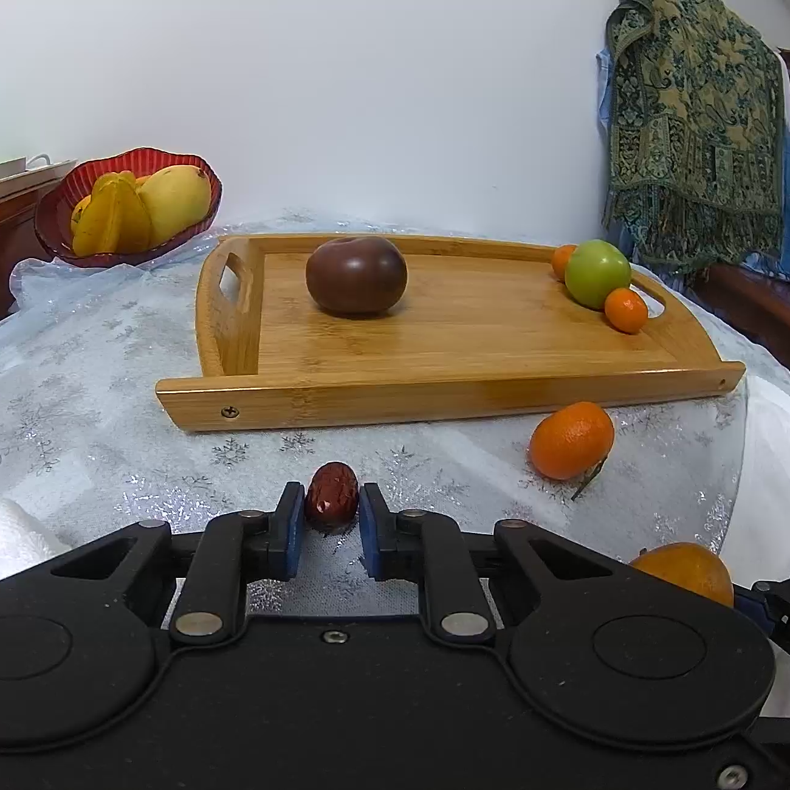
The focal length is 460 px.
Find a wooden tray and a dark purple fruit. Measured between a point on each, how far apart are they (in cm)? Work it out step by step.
Wooden tray: pixel (483, 335), depth ≈ 28.1 cm
Dark purple fruit: pixel (358, 275), depth ≈ 27.2 cm
Difference in the image plane ≈ 8.8 cm
Depth difference = 28.1 - 27.2 = 0.9 cm
Total distance = sqrt(difference in the image plane^2 + depth difference^2) = sqrt(8.8^2 + 0.9^2) = 8.8 cm
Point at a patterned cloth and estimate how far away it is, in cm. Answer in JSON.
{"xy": [672, 119], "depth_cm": 51.5}
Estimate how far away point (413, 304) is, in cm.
31.7
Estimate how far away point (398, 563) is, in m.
0.099
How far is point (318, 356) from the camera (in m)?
0.250
